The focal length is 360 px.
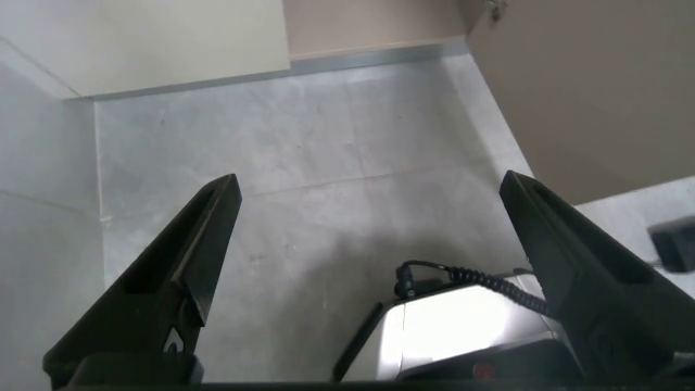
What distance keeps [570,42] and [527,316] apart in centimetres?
42.1

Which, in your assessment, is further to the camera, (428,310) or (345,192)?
(345,192)

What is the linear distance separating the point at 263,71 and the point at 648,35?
591 mm

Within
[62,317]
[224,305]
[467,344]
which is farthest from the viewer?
[224,305]

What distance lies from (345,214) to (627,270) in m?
0.686

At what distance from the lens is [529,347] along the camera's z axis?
497mm

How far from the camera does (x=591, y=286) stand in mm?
84

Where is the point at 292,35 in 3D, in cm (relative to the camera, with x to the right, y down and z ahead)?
(-10.2, -31.4, 68.0)

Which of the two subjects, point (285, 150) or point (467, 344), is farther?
point (285, 150)

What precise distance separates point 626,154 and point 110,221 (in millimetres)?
924

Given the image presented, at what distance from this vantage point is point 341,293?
2.417 feet

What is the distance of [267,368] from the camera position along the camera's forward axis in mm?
696

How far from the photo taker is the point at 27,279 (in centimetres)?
51.4

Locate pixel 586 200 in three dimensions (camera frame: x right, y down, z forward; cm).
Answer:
(41.3, 0.4, 59.6)

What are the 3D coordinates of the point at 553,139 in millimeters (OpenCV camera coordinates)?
(375, -105, 631)

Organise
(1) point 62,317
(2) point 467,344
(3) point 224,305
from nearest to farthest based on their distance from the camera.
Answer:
(2) point 467,344
(1) point 62,317
(3) point 224,305

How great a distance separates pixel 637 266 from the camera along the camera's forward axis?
0.086 meters

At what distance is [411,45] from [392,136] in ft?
0.653

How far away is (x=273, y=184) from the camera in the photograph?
0.767 meters

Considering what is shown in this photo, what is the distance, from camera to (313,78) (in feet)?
2.681

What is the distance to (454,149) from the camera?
2.703 ft

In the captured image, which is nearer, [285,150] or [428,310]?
[428,310]
